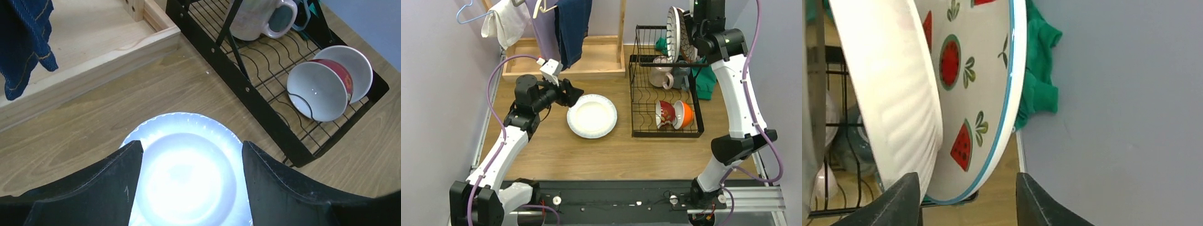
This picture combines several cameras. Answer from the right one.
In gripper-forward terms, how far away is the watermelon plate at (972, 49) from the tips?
0.115 m.
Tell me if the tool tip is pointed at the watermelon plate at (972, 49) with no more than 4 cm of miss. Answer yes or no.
Yes
